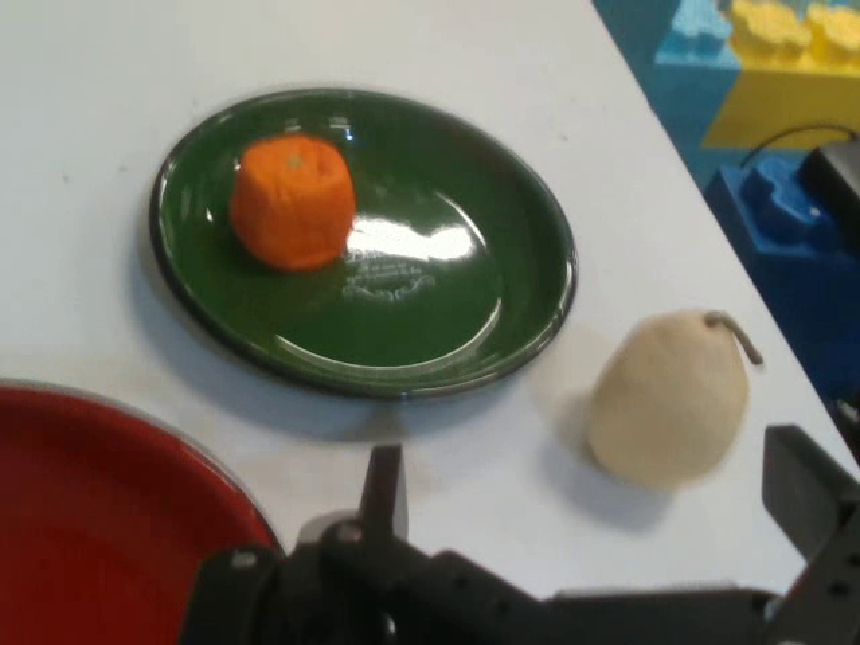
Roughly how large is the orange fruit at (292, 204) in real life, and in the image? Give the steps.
Real span ≈ 7.0 cm
Edges: (292, 136), (292, 269)
Span in the image = 269 − 136 = 133 px
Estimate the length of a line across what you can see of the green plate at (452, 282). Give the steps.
Real span ≈ 21.7 cm
Edges: (154, 191), (571, 295)
Span in the image = √((571 − 154)² + (295 − 191)²) = 430 px
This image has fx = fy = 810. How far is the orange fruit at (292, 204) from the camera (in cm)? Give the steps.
Distance = focal length × real span ÷ span in the image = 810 × 7.0 ÷ 133 = 42.6 cm
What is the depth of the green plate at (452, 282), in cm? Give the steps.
Distance = focal length × real span ÷ span in the image = 810 × 21.7 ÷ 430 = 40.9 cm
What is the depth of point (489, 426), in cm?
39.9
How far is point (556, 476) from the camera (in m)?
0.389
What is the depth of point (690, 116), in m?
1.260
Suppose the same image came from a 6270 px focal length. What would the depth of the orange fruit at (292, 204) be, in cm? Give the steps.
Distance = focal length × real span ÷ span in the image = 6270 × 7.0 ÷ 133 = 330.0 cm
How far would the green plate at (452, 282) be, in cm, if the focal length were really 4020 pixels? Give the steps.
Distance = focal length × real span ÷ span in the image = 4020 × 21.7 ÷ 430 = 202.9 cm
